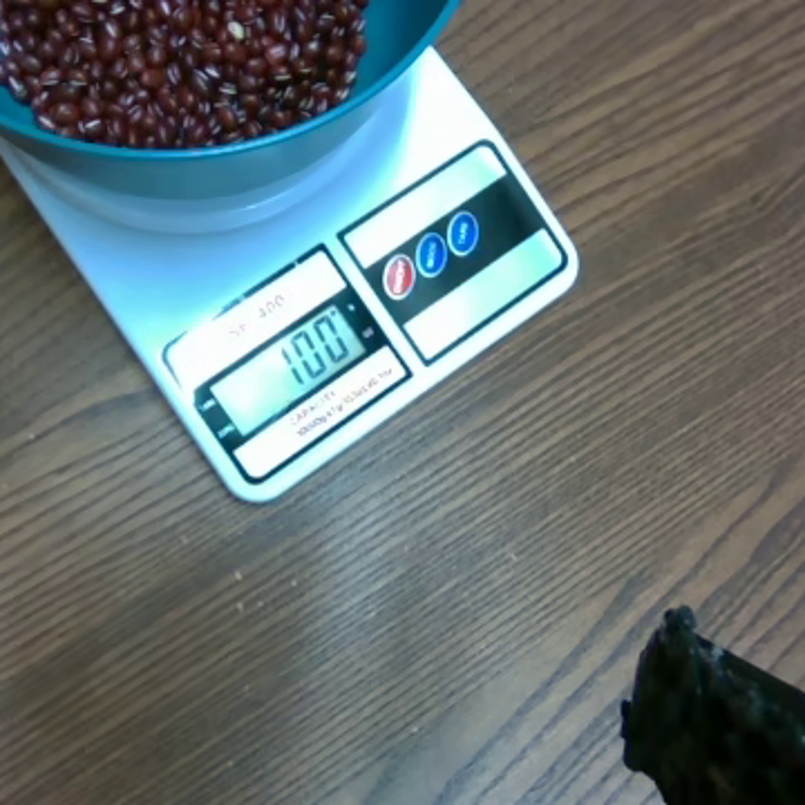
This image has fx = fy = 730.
Looking at the gripper camera image, is the display narrower than 1 cm?
Answer: Nope
i want the display at (278, 379) where the scale at (307, 294) is. how far left/right, up/down and forward/back in camera terms? Report lengths in centimeters.
Answer: 1.0 cm right, 2.9 cm up, 0.3 cm forward
